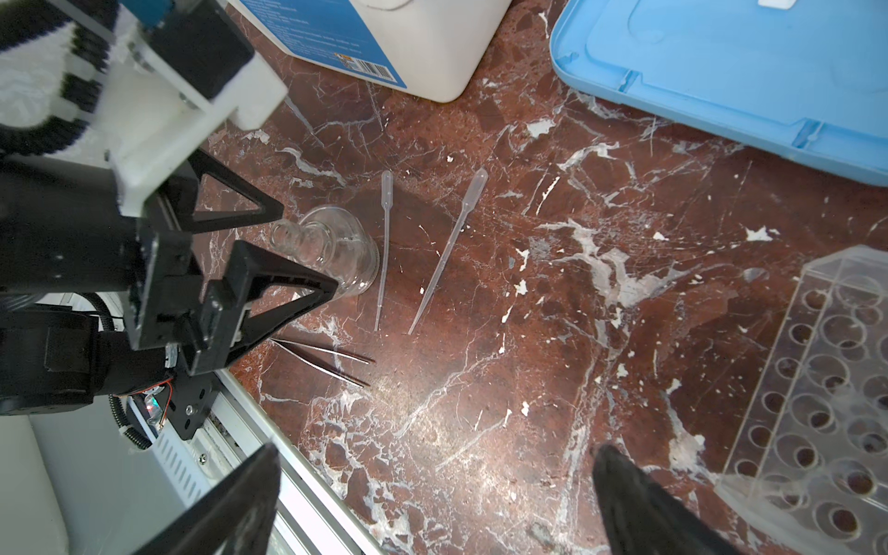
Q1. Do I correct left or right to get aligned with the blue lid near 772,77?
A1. right

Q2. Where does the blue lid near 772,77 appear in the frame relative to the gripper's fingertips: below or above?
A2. above

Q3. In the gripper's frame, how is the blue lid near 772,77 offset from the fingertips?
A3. right 8.5 in, up 4.1 in and forward 6.5 in

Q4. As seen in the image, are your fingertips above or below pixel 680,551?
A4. above

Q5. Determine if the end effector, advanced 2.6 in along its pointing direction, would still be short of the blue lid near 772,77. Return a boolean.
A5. true

